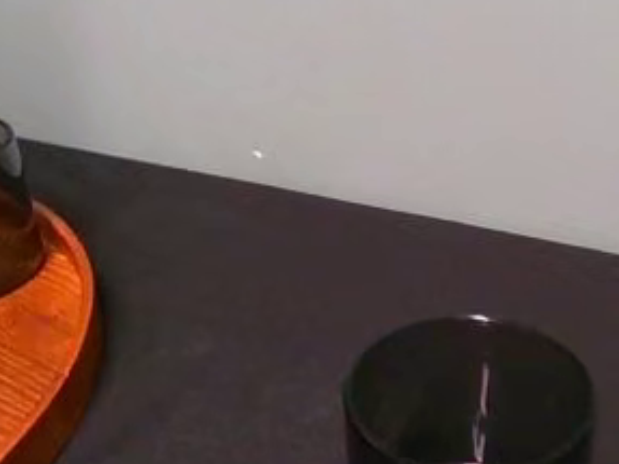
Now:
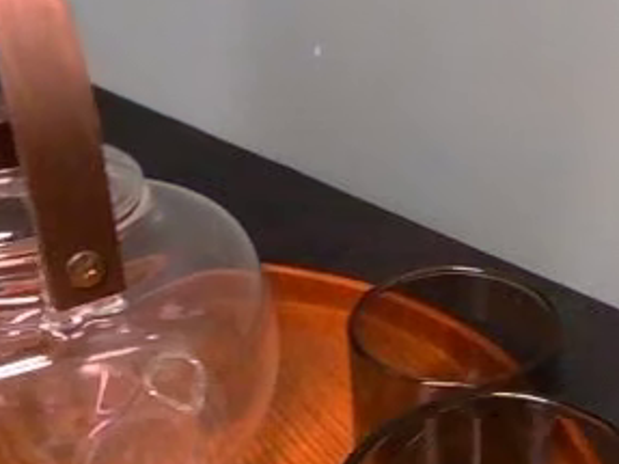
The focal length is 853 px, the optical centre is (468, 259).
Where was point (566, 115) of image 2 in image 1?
[57, 6]
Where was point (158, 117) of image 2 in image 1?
out of view
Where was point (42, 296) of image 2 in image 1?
out of view
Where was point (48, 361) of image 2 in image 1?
out of view
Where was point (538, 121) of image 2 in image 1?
[37, 15]
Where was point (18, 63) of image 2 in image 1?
out of view
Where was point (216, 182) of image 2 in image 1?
out of view
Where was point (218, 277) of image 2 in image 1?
out of view
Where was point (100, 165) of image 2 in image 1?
out of view
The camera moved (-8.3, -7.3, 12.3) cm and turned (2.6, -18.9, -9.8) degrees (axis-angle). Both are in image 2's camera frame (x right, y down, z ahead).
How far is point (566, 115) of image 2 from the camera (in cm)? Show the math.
Match in image 1: (57, 6)
Lens distortion: small
With the camera's turn undone = (57, 6) rotated by (-2.6, 18.9, 9.8) degrees = (407, 30)
Disparity in x = 407 - 566 = -159 px
Pixels from centre = 407 - 468 = -61 px
Depth = (focal length * move right - pixels from centre * move ahead) / disparity = (853 * (-8.3) - (-61) * 12.3) / (-159) = (-7079.9 - (-750.3)) / (-159) = -6329.6 / (-159) = 39.8 cm
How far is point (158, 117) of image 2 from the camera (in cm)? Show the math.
Match in image 1: out of view, so can't triangulate
Estimated depth: about 62.3 cm
